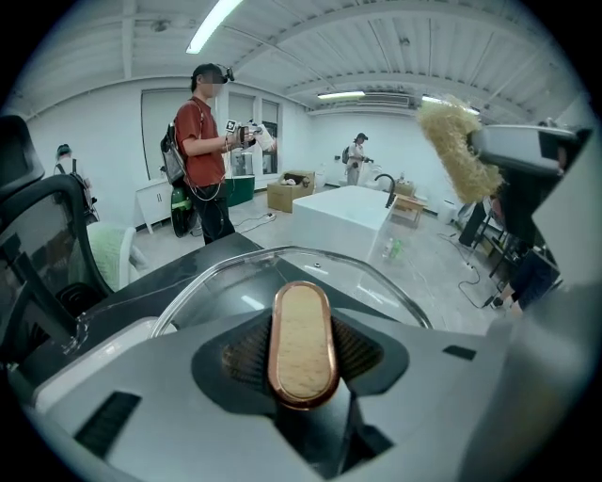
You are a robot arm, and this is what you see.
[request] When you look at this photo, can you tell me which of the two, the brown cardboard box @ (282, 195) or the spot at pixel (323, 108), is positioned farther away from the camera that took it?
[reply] the spot at pixel (323, 108)
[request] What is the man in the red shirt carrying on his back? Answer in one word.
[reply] Backpack
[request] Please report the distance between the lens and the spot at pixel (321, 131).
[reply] 394 centimeters
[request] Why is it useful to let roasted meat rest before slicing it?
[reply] Resting helps the meat hold on to its juices when it is cut.
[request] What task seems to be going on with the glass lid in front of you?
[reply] Possibly handling or cleaning the lid
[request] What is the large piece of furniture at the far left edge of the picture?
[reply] It is a black office chair with a mesh back.
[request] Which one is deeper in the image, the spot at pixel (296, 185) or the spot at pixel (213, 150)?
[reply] the spot at pixel (296, 185)
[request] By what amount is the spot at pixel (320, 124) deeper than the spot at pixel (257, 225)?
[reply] 185 centimeters
